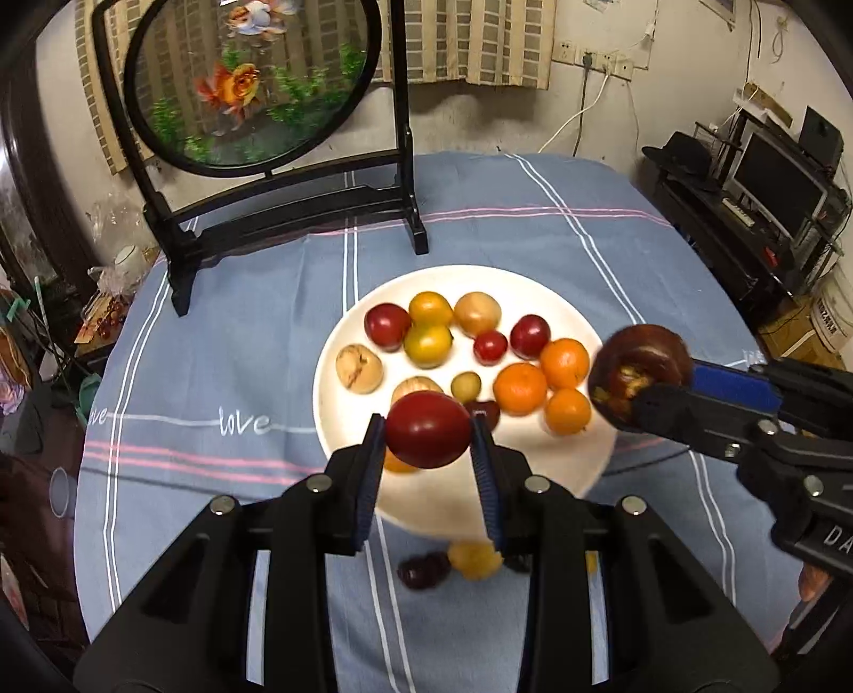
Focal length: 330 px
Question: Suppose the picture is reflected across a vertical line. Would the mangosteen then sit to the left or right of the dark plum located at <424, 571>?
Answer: left

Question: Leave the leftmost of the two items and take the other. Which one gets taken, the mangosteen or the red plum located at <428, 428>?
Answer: the mangosteen

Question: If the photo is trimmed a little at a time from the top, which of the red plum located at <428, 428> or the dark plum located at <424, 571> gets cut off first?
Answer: the red plum

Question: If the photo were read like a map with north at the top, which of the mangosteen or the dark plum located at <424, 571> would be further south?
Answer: the dark plum

